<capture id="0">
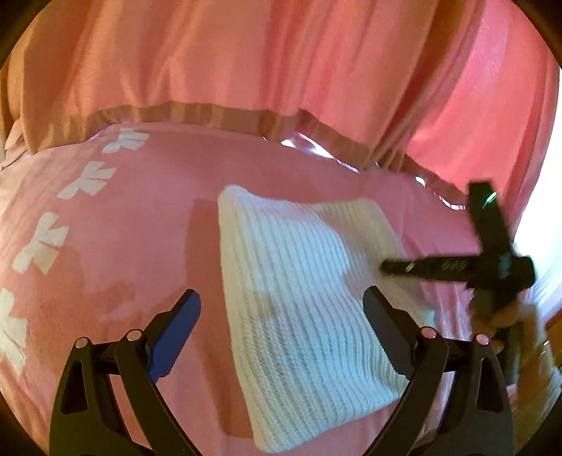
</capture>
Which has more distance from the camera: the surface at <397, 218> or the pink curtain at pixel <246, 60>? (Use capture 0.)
The surface at <397, 218>
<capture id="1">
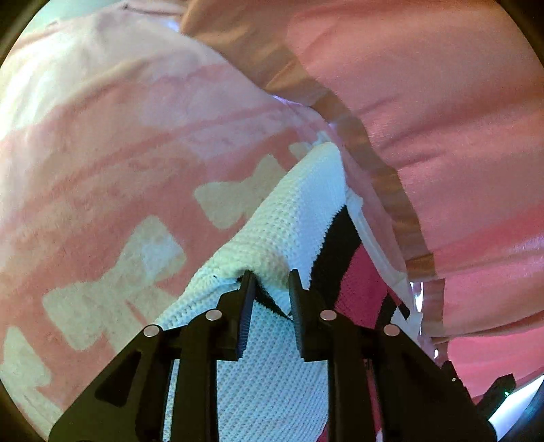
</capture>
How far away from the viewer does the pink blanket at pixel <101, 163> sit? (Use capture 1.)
Roughly 12.8 centimeters
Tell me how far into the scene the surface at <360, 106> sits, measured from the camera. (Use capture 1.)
Roughly 24.3 centimeters
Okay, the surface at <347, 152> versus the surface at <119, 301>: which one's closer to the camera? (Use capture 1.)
The surface at <119, 301>
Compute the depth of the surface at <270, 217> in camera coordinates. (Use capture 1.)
Roughly 14.6 centimeters
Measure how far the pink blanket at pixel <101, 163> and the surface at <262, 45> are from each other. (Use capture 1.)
Roughly 25.3 centimeters
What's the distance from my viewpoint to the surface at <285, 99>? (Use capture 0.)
Roughly 40.7 centimeters
